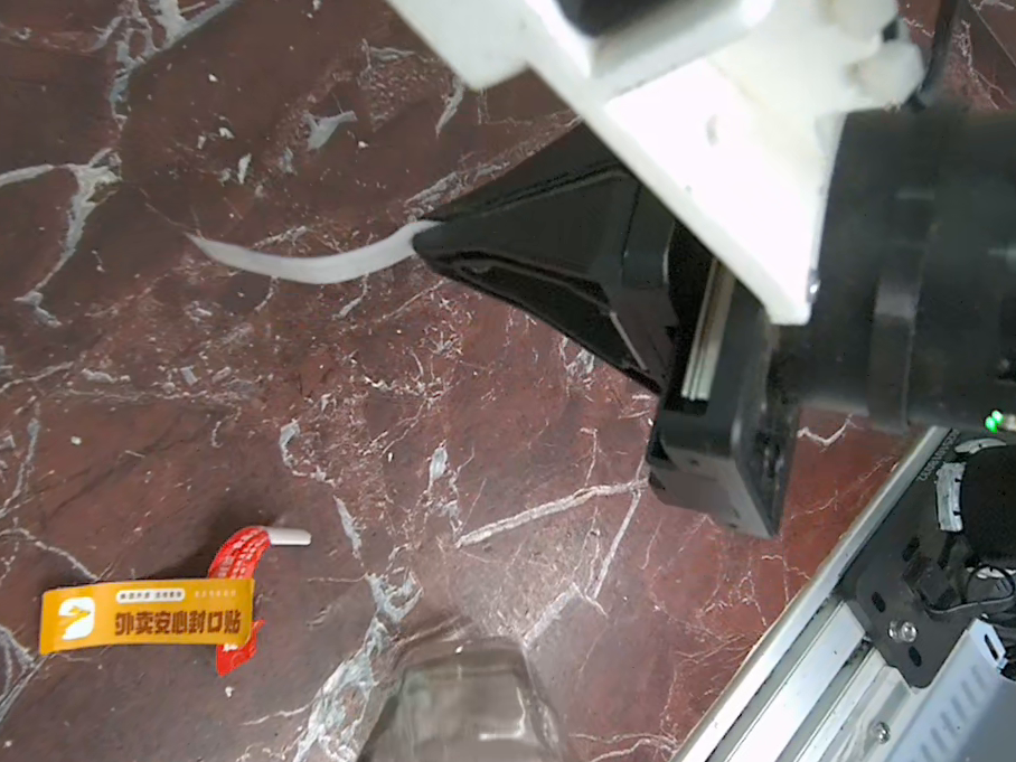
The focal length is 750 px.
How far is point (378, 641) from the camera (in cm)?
30.6
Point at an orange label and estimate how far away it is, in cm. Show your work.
Pixel: (182, 608)
Edges: (41, 619), (250, 610)
Apparent size = sqrt((250 - 41)**2 + (619 - 610)**2) = 209 px
Real size ~ 7.1 cm
Distance from the camera = focal length * real size / apparent size = 750 * 7.1 / 209 = 25.5 cm
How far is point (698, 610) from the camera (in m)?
0.362
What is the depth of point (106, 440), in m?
0.278
